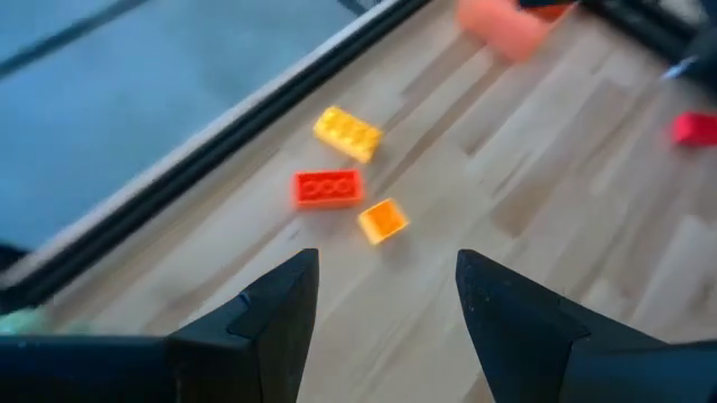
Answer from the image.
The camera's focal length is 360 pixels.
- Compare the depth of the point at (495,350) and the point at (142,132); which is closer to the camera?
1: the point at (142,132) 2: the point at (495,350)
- 2
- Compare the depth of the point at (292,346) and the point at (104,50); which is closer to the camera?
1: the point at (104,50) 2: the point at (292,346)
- 2
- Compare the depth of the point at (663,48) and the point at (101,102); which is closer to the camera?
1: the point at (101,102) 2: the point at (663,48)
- 2
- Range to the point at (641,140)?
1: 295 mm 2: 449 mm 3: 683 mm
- 2
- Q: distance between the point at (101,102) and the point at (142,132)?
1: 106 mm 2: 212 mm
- 2
